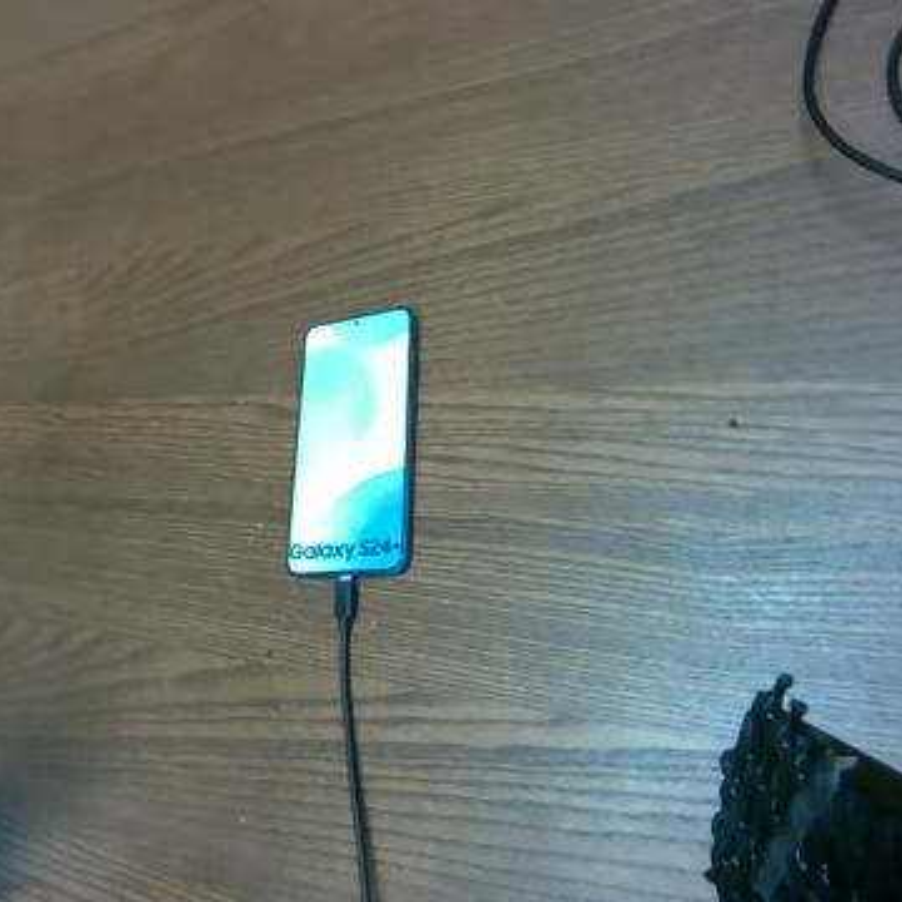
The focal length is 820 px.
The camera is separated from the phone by 0.484 m.
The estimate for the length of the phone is 0.156 m.
